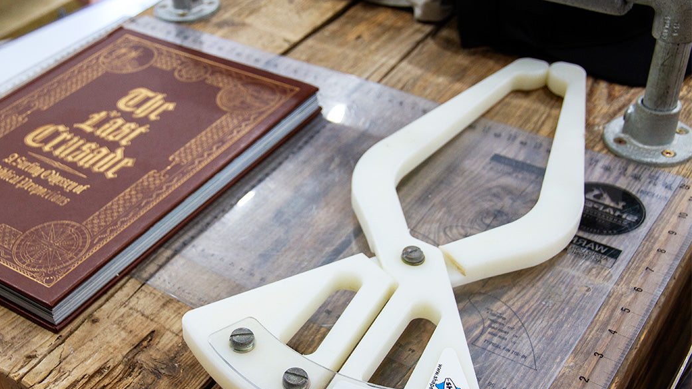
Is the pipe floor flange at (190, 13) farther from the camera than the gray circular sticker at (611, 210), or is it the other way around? The pipe floor flange.
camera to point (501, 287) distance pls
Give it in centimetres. 103.2 cm.
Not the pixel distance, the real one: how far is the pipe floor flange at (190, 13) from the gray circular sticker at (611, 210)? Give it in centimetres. 58.3 cm.
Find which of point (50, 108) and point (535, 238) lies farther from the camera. Point (50, 108).
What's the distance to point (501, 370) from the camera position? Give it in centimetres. 96.6 cm.
